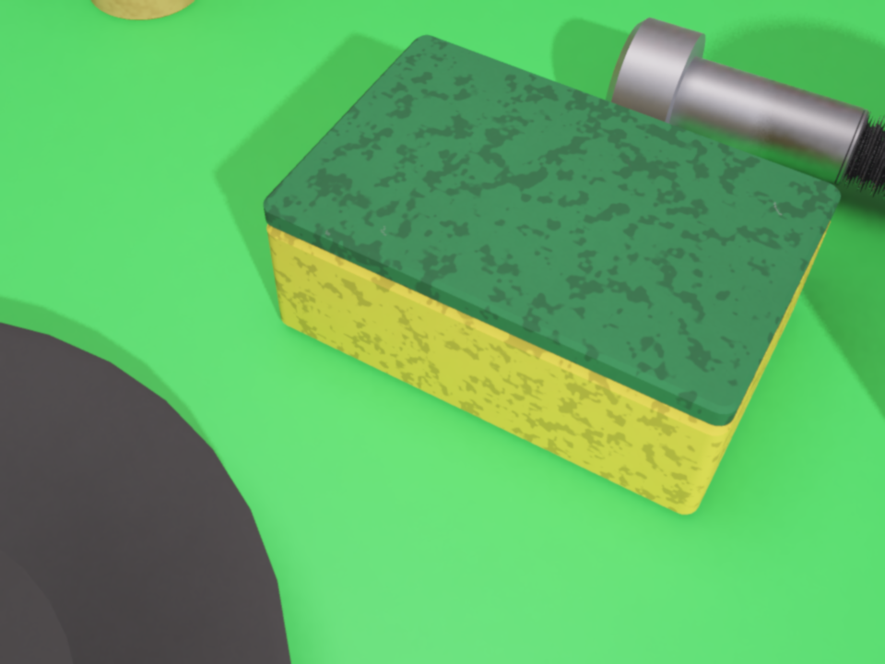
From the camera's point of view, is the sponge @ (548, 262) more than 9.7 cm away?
yes
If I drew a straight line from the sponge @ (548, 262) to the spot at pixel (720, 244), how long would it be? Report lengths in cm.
3.4 cm
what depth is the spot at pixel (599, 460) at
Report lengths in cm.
22.4 cm
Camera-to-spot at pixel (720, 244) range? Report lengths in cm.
21.8 cm
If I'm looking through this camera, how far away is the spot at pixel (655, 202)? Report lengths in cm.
22.5 cm
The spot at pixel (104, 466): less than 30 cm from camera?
yes
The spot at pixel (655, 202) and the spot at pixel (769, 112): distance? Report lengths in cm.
6.1 cm
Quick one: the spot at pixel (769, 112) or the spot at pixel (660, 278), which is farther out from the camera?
the spot at pixel (769, 112)
